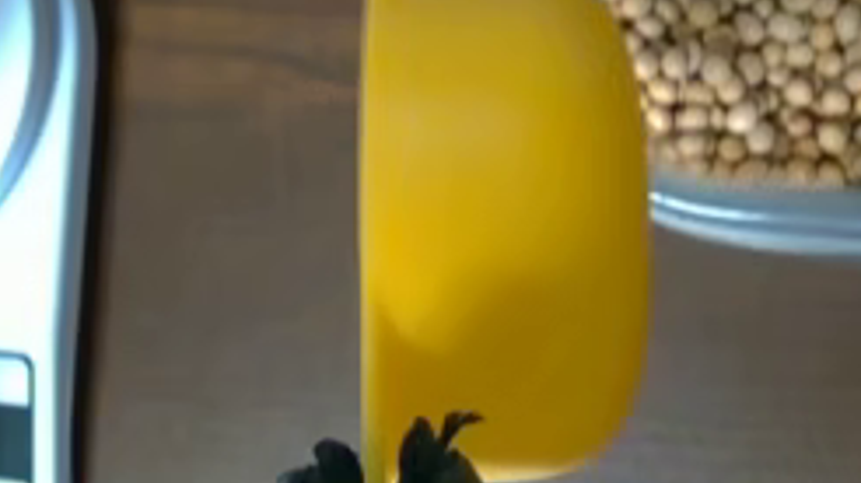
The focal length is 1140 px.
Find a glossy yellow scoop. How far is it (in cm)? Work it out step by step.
Location: (505, 145)
Edge pixels: (362, 232), (645, 232)
Size in pixels = 645 - 362 = 283 px
True size ≈ 2.8 cm
Depth = focal length × true size / size in pixels = 1140 × 2.8 / 283 = 11.3 cm
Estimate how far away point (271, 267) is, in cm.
33.4
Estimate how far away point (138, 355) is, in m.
0.345
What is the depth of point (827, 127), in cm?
23.8
